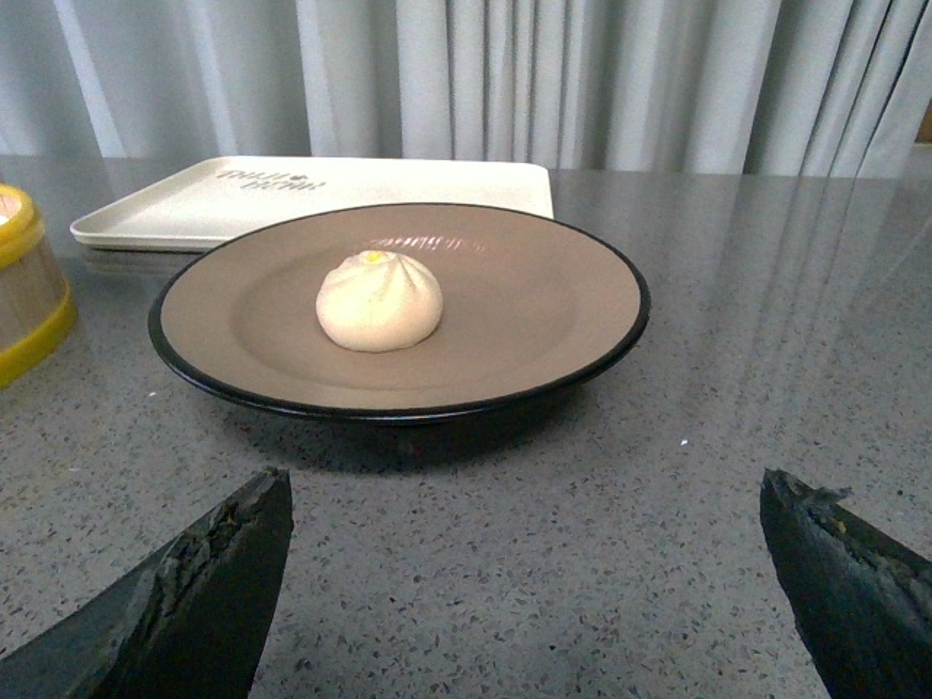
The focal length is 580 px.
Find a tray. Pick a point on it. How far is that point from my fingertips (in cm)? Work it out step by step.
Where the fingertips would meet: pixel (512, 486), depth ≈ 10.0 cm
Tray: pixel (219, 200), depth ≈ 55.9 cm
Forward = object depth − fingertip depth = 55.9 − 10.0 = 45.9 cm
Right of the fingertips ≈ -24.8 cm
Down from the fingertips ≈ -17.4 cm
Distance = √(forward² + right² + down²) = √(45.9² + (-24.8)² + (-17.4)²) = 55.0 cm
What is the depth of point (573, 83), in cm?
63.6
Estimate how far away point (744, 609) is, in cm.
17.9
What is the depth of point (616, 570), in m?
0.191
